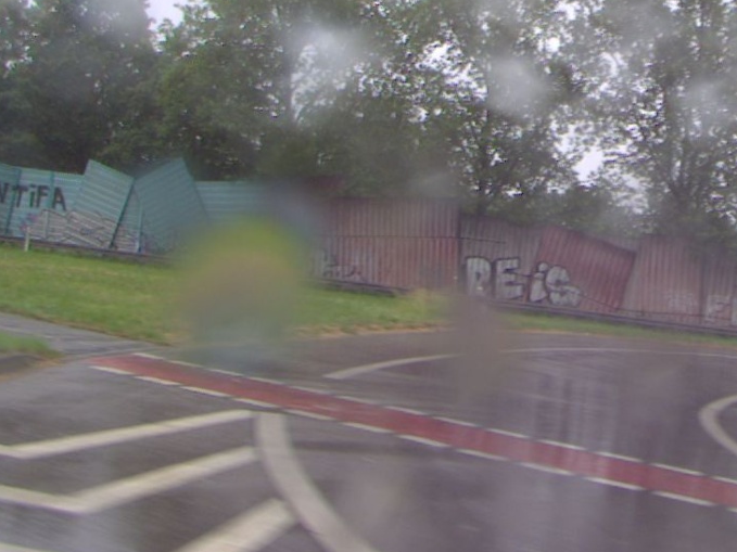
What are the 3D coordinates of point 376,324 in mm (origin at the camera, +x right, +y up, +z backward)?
(237, -1108, -25656)

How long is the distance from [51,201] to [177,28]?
10638mm

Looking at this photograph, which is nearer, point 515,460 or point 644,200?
point 515,460

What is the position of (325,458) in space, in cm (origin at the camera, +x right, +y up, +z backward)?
(-33, -145, -902)

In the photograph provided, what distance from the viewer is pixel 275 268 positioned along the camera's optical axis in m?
54.6

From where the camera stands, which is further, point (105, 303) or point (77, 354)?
point (105, 303)

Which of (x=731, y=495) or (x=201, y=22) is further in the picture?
(x=201, y=22)

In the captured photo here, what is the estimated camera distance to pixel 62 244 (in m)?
56.6

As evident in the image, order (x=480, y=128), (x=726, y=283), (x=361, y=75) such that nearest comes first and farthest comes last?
(x=726, y=283) → (x=480, y=128) → (x=361, y=75)

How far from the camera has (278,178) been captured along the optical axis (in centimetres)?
5247

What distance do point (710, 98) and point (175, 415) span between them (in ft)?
132

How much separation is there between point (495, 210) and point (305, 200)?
10.1 meters

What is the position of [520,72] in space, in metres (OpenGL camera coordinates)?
(7.02, 9.09, -49.37)

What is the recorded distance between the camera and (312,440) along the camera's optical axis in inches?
385

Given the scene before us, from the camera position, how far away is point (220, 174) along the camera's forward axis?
193 ft

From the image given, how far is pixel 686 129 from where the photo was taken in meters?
46.3

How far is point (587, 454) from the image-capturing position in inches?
438

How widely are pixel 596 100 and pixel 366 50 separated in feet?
40.7

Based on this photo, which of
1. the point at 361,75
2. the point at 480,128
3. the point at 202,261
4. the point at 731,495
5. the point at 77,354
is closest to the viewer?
the point at 731,495

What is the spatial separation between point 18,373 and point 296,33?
134ft

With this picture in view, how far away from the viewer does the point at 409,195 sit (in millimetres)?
64024

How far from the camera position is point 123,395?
11.2m

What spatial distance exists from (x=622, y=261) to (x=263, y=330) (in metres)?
31.4
